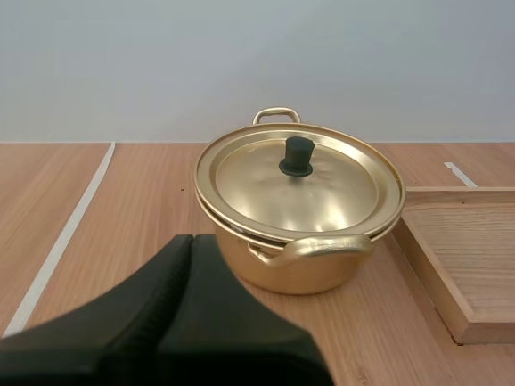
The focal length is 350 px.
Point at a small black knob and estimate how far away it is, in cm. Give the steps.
Location: (298, 156)
Edges: (294, 176), (299, 136)
Size in the image = sqrt((299 - 294)**2 + (176 - 136)**2) = 40 px
True size ~ 3.3 cm
Depth = focal length * true size / size in the image = 350 * 3.3 / 40 = 28.9 cm
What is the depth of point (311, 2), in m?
0.406
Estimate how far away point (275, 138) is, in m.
0.354
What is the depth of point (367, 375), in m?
0.226
